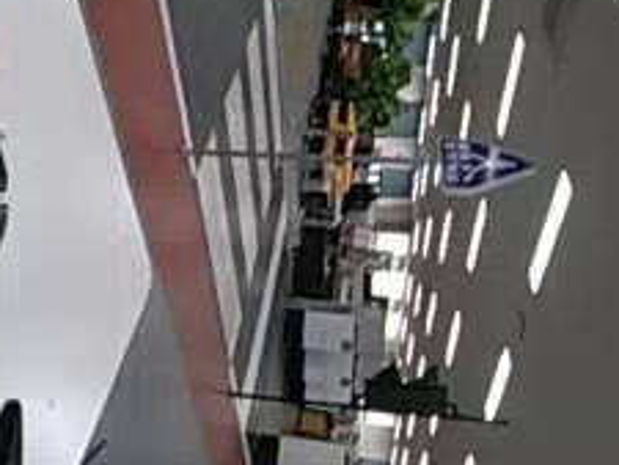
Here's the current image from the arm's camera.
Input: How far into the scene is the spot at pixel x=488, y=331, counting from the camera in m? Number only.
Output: 6.89
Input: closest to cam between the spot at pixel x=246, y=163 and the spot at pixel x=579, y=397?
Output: spot at pixel x=579, y=397
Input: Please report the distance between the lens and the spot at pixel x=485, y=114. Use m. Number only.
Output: 8.31
